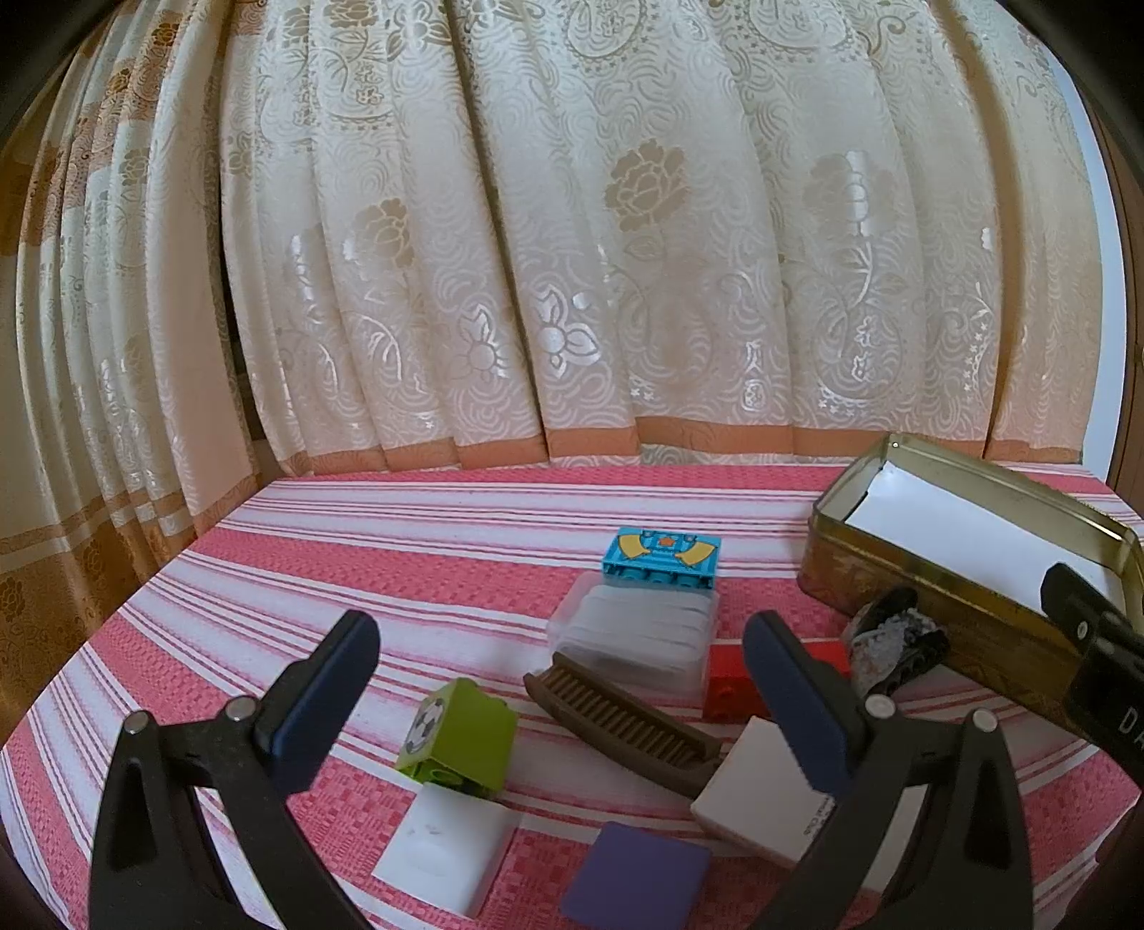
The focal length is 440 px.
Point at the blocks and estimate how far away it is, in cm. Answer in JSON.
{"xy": [662, 559], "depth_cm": 23.3}
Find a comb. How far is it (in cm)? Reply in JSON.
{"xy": [630, 723], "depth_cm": 15.9}
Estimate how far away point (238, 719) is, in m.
0.057
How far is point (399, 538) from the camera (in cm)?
34.6
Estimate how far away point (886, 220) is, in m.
0.250
